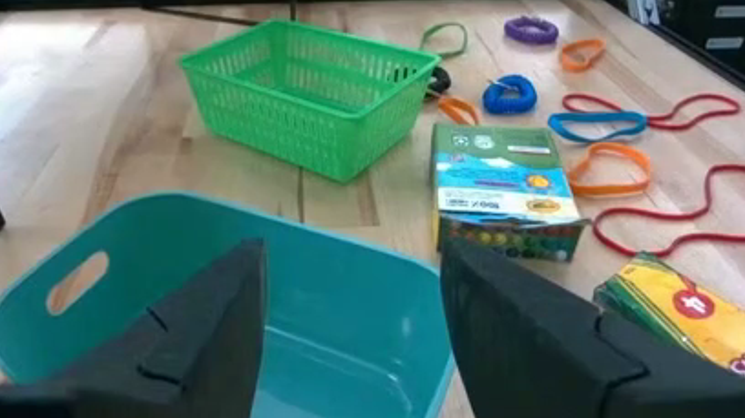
How far across, left or right, is the yellow crayon box at (650, 294) from the jaws? A rough figure will do. Tell me briefly.
Should be 14 cm right.
Does the ray from the fingers go within 3.2 cm of the green basket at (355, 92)? (Y/N)
N
What forward advance puts the fingertips level with the yellow crayon box at (650, 294)? A rough figure will do. Tell me briefly.
Around 12 cm forward.
